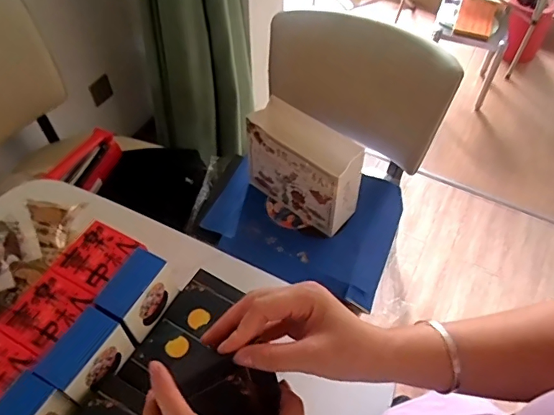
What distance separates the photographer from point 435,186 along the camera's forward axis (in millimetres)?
1737

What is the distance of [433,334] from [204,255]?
0.469 m

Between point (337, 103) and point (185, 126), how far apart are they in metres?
0.620

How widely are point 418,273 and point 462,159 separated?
1.844 feet

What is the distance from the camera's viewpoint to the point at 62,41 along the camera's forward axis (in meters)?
1.471

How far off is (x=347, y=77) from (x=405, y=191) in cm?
77.8

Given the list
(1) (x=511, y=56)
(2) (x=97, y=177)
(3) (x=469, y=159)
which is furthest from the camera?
(1) (x=511, y=56)

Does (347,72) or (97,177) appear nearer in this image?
(347,72)

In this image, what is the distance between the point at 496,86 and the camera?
2.078 m

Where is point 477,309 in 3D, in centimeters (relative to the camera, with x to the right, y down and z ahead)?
(64.5, 32.9, 151.4)

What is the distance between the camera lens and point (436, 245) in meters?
1.583

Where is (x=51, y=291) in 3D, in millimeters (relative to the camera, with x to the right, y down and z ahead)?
(-273, 102, 589)

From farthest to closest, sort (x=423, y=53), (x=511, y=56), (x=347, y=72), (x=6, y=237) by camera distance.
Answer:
(x=511, y=56) → (x=347, y=72) → (x=423, y=53) → (x=6, y=237)

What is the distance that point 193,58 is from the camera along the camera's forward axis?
55.54 inches

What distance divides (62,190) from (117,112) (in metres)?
0.907

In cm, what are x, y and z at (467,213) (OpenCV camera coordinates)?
(69.3, 2.1, 171.1)

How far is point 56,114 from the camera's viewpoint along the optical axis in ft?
5.216

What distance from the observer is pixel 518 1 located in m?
1.960

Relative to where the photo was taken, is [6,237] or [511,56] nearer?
[6,237]

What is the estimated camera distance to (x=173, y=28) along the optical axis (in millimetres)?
1350

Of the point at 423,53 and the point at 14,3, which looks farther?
the point at 14,3

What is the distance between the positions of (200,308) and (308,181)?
0.452 m

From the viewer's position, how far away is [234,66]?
1.436 metres
